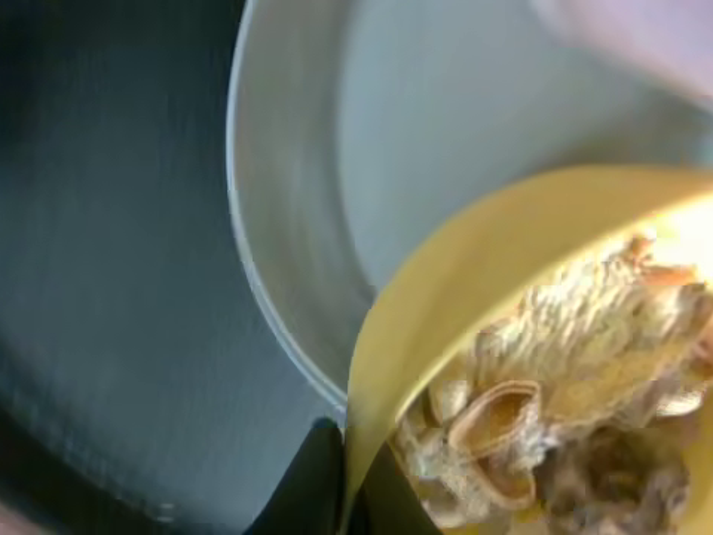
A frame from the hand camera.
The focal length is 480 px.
**How far is the surface at x=620, y=271 from me, looking through this camera? (Unit: cm) Digits only.**
10.0

**What's the camera's distance to the surface at x=687, y=46? (Unit: cm) Digits only.**
11.5

**Could you estimate how far the surface at x=272, y=372 is from the camera? (Unit: cm) Digits only.**
16.1

**What's the distance from my viewpoint to the surface at x=649, y=130? (Unit: cm) Digits only.**
12.5

